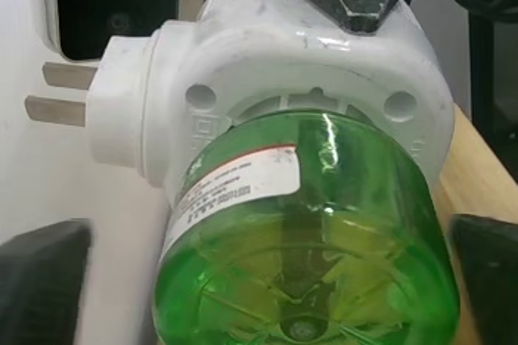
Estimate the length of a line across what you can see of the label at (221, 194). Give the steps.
True size ≈ 2.4 cm
Edge pixels: (172, 217), (297, 160)
Size in pixels = sqrt((297 - 172)^2 + (217 - 160)^2) = 137 px
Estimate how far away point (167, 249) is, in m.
0.095
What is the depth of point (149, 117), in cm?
12.0
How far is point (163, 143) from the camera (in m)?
0.120
